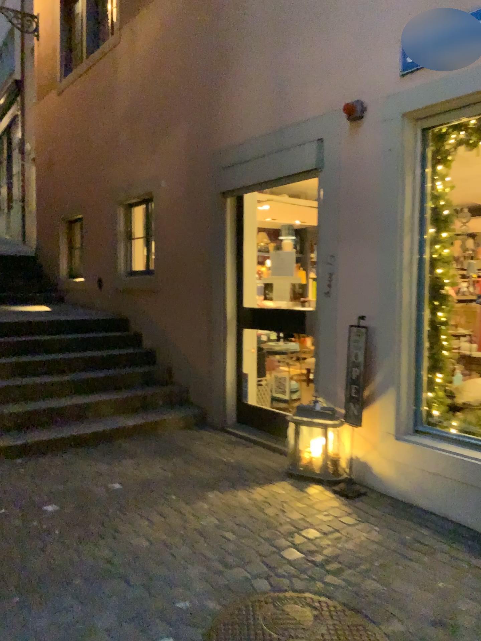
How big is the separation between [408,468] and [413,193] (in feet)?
5.67

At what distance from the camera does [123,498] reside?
10.7ft

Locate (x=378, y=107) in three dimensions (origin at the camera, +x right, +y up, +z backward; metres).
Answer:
(0.89, 1.33, -3.45)

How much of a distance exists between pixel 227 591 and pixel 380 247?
2.22 m

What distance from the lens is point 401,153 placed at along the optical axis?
3.34 meters

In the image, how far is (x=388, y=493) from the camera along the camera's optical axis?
11.2 feet

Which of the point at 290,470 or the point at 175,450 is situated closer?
the point at 290,470

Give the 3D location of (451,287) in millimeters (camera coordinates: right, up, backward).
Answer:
(1368, 165, -3463)

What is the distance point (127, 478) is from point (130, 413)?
125 cm

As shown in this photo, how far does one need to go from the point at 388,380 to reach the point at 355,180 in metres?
1.36

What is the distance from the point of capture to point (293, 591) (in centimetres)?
233

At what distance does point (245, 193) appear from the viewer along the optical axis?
4.50 metres

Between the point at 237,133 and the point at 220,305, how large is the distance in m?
1.52

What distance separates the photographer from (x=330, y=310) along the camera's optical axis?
3.83 meters

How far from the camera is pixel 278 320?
177 inches

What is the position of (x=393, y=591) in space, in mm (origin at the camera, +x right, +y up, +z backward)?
(678, -1225, -2361)

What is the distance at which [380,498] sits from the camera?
134 inches

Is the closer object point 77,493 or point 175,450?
point 77,493

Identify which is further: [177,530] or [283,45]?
[283,45]

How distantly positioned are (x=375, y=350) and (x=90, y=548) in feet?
6.79

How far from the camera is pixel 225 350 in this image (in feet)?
15.9

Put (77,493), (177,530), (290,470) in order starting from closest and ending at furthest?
(177,530) → (77,493) → (290,470)

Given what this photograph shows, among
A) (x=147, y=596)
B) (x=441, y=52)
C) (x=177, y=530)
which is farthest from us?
(x=441, y=52)
